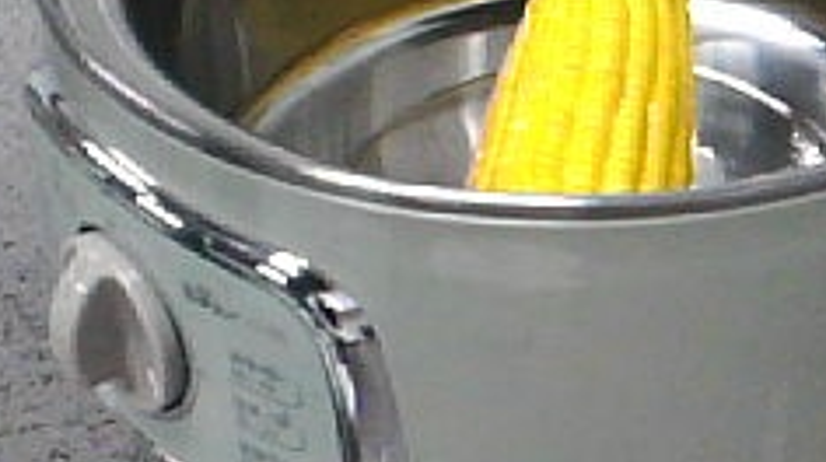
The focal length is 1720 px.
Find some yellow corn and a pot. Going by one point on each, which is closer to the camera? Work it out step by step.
Yellow corn: at (586, 61), depth ≈ 40.3 cm
Pot: at (607, 428), depth ≈ 32.4 cm
Depths: 32.4 < 40.3
Closer to the camera: pot
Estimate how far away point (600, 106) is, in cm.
38.9
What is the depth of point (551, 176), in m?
0.370
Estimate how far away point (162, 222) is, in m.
0.329
